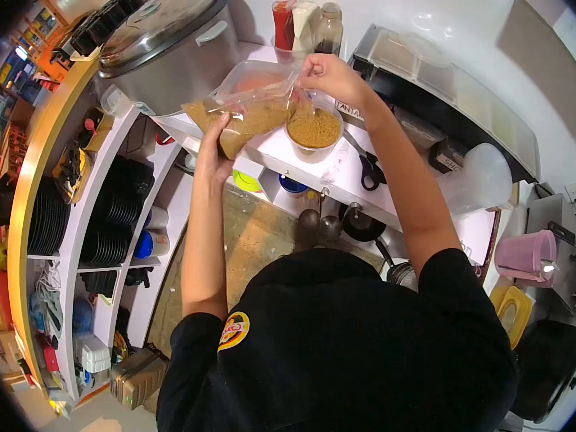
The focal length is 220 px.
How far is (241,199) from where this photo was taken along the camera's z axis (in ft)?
4.491

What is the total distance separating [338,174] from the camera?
47.4 cm

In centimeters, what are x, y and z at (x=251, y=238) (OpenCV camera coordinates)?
(-22.1, 13.9, 133.8)

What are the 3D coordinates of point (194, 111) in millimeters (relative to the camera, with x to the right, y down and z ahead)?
(-152, -168, 306)

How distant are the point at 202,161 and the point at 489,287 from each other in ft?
2.399

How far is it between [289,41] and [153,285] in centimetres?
145.7

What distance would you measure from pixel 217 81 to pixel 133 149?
2.168 ft

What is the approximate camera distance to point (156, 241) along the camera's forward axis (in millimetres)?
1111

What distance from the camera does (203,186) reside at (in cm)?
34.2

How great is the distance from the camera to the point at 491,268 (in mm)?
385

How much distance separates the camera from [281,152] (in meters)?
0.491

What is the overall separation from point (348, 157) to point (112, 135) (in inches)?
31.37

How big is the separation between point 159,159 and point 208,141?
0.809 metres

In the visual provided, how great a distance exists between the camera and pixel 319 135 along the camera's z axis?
0.390 meters

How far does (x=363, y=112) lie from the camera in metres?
0.269

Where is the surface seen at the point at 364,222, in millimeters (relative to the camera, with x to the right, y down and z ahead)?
(455, 38, 1264)

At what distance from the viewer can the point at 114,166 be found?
64.9 cm

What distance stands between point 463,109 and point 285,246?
1178 millimetres
